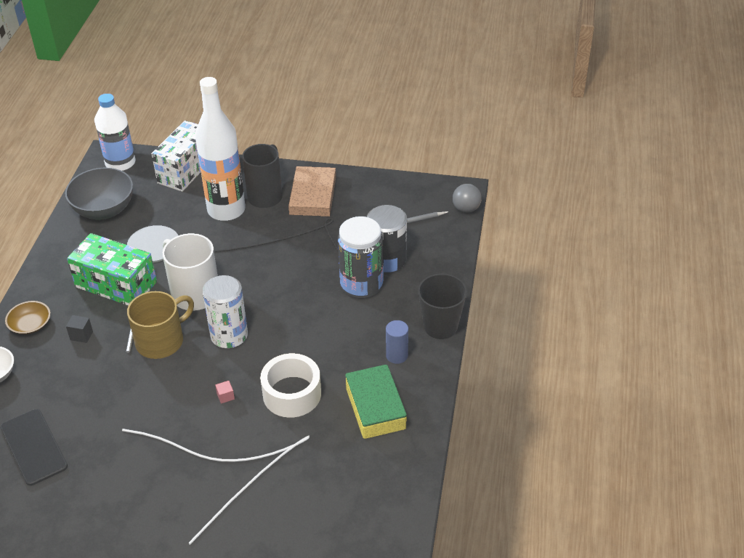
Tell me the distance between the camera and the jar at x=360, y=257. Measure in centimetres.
Estimated at 192 cm.
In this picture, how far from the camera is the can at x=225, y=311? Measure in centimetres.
Roughly 184 cm from the viewpoint.
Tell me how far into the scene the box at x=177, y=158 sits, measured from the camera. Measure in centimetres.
Depth: 217 cm.
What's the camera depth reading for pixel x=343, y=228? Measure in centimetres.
Its depth is about 193 cm.
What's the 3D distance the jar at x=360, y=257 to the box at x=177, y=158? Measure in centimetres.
Straight line: 49 cm.
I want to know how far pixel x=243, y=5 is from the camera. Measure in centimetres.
It's about 402 cm away.
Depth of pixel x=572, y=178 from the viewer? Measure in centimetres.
330 cm.
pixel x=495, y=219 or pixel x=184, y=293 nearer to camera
Pretty sure it's pixel x=184, y=293.
